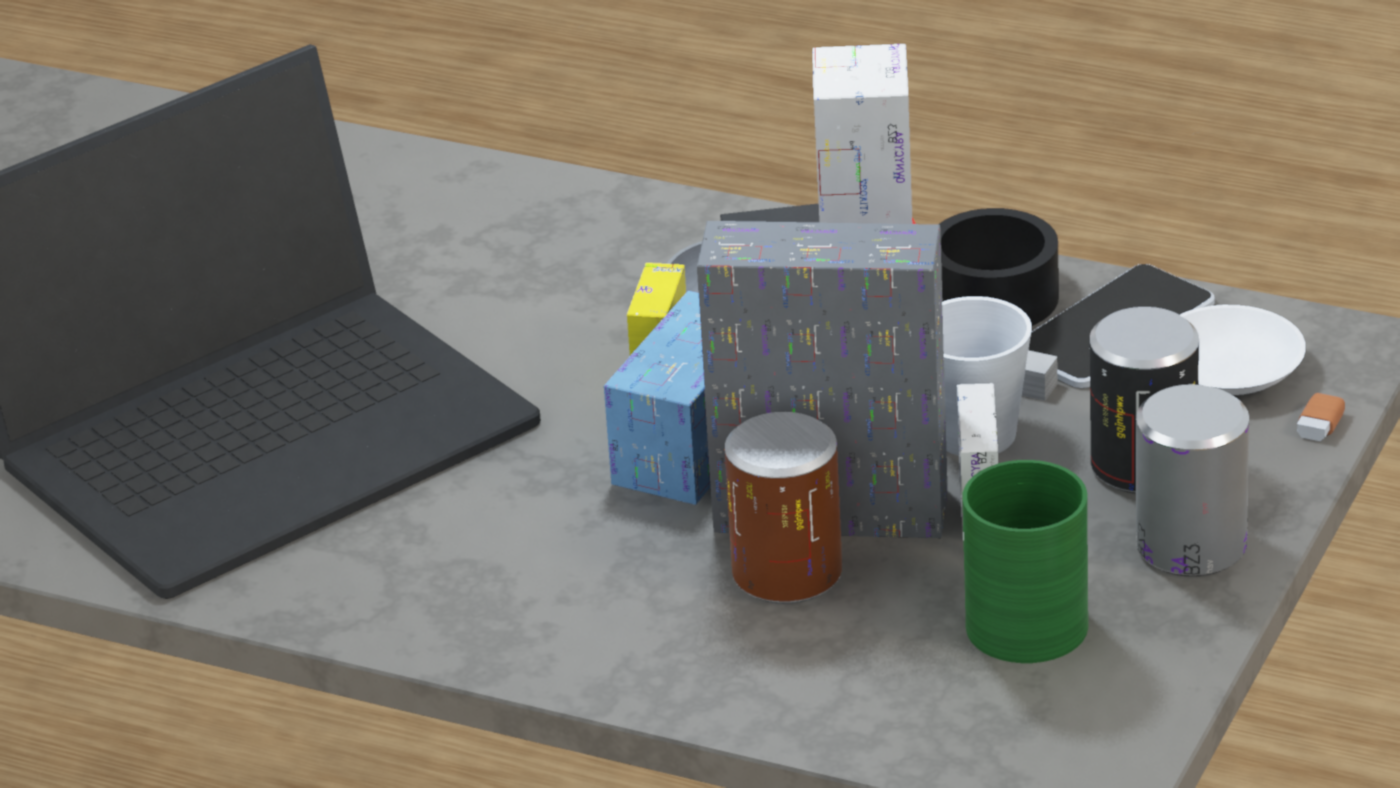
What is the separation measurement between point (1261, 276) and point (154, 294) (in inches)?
81.39

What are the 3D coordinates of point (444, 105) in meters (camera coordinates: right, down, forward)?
(-0.305, -0.345, 5.492)

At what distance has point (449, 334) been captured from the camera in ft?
11.022

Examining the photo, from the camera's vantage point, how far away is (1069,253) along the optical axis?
16.875 ft

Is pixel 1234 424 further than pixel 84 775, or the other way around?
pixel 84 775

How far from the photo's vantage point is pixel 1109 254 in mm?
5137

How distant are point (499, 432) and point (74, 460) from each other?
0.299 metres

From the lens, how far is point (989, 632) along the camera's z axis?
2.992 m

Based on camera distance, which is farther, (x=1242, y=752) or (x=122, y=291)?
(x=1242, y=752)

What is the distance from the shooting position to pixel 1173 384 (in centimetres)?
309.5

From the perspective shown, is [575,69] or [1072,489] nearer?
[1072,489]

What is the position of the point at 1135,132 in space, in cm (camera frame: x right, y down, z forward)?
(50.8, -30.5, 535.5)

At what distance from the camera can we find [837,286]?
9.876ft

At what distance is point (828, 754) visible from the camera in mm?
2926

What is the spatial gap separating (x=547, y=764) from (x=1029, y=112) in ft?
4.297

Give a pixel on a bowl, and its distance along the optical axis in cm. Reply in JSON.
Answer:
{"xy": [1244, 347], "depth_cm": 328.2}

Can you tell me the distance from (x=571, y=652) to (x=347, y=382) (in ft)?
1.176

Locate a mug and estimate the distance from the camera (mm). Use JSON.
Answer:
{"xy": [1025, 561], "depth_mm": 2949}

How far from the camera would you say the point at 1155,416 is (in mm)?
3028
